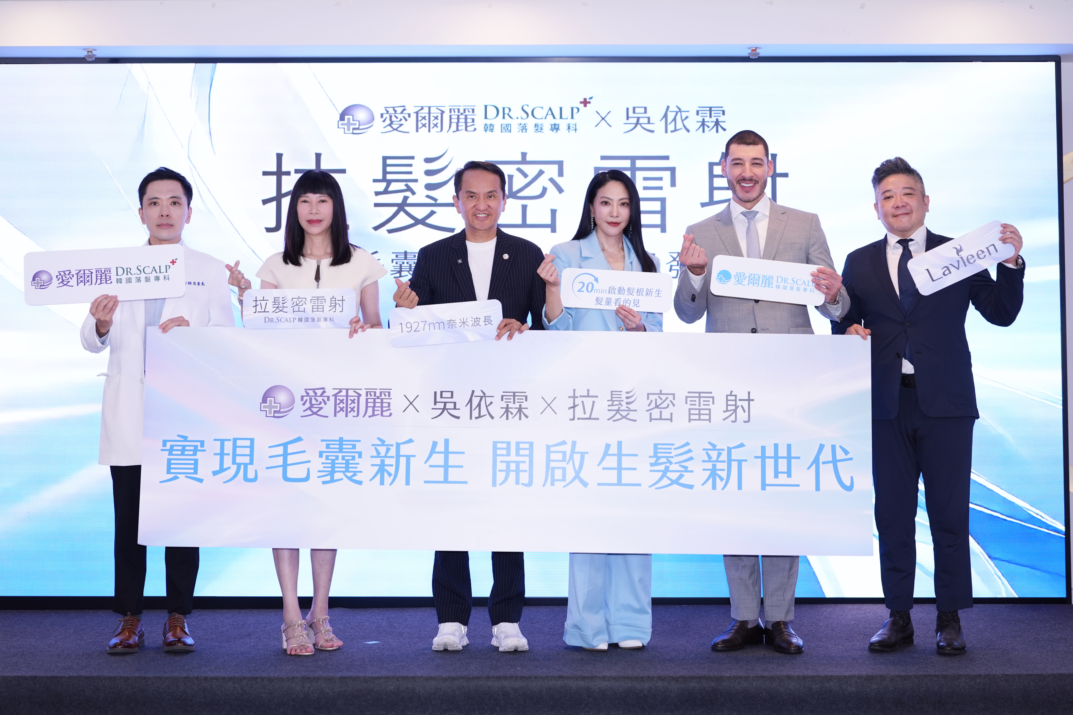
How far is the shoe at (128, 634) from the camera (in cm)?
676.4
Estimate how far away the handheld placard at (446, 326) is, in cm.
657.0
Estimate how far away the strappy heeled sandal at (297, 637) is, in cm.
665.0
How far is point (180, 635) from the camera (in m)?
6.601
